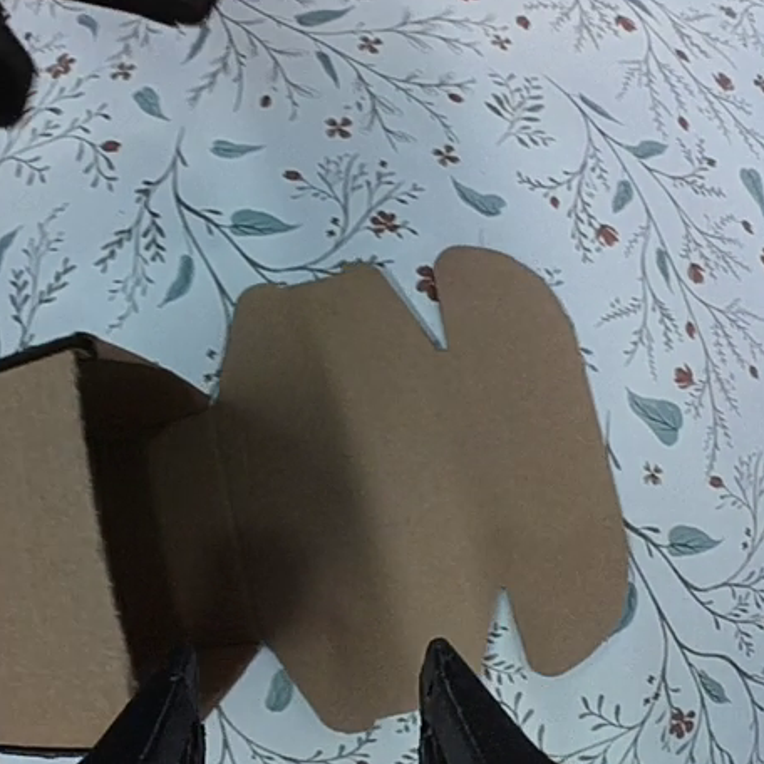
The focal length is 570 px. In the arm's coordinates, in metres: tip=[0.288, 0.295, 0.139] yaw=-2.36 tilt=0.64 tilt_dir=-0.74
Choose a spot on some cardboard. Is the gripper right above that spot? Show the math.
Cardboard: pixel (339, 515)
Where the gripper would land: (320, 572)
Error right in the image ≈ 0.008 m
Error up in the image ≈ 0.023 m
Image right, in the arm's axes = (cos(yaw), sin(yaw)) = (cos(-2.36), sin(-2.36)) = (-0.710, -0.704)
Image up, in the arm's axes = (-sin(yaw), cos(yaw)) = (0.704, -0.710)
Move = error right × image right + error up × image up = 0.008 × (-0.710, -0.704) + 0.023 × (0.704, -0.710) = (0.011, -0.022) m
Goal = tip + move = (0.288, 0.295) + (0.011, -0.022) = (0.299, 0.273) m
Distance to move = √(0.011² + (-0.022)²) = 0.025 m
Lined up (within 0.02 m)? 0.025 ≥ 0.02, so no
